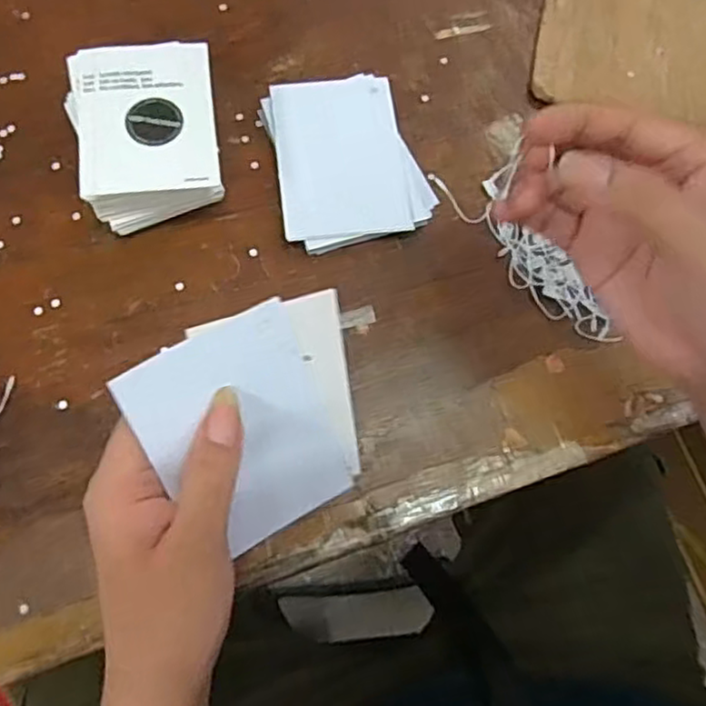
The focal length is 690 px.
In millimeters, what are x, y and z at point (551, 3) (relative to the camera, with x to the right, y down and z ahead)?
(130, -233, 435)

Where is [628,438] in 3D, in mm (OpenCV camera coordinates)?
(143, 41, 381)

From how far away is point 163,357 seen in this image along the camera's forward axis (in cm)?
25.8

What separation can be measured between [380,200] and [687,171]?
0.165 m

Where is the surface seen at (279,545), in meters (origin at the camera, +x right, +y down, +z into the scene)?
(-0.036, 0.089, 0.343)

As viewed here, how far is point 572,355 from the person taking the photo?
0.385 m

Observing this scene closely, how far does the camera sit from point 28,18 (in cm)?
39.8

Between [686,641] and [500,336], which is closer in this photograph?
[500,336]

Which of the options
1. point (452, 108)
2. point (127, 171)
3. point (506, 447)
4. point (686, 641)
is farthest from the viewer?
point (686, 641)

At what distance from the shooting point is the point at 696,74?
42.8 cm

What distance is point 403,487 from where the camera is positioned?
1.181 feet

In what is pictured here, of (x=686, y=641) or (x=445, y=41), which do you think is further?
(x=686, y=641)

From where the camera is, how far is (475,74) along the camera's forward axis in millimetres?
421

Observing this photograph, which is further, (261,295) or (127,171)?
(261,295)

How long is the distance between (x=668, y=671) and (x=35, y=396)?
452mm

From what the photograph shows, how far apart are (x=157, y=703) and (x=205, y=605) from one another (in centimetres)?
3.6

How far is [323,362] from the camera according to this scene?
11.30 inches

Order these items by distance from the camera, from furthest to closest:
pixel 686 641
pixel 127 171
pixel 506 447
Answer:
pixel 686 641 > pixel 506 447 > pixel 127 171

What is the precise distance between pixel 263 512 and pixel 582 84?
32.0cm

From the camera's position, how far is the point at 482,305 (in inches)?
15.26

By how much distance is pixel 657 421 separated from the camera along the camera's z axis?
1.251ft

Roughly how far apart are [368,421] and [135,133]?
0.191m

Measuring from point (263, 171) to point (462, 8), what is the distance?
0.584 feet
